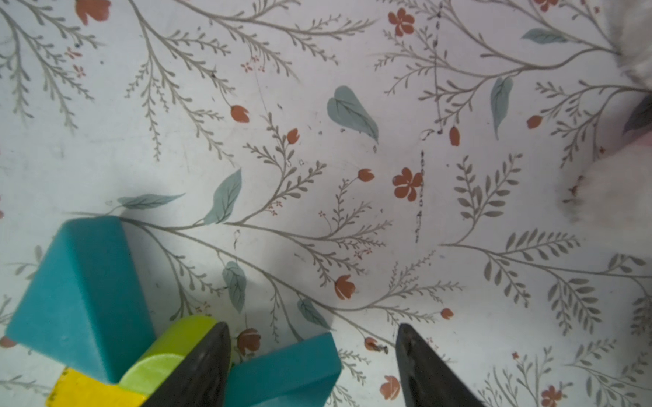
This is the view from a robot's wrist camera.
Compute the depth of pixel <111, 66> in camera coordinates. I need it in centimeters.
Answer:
roughly 11.0 cm
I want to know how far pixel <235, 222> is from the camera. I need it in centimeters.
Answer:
roughly 12.0 cm
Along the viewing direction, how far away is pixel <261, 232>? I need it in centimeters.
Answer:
roughly 12.3 cm
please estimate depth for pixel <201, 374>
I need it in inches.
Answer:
roughly 2.8 in
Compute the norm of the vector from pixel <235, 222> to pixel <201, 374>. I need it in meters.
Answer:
roughly 0.063 m
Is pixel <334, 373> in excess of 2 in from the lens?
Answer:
yes
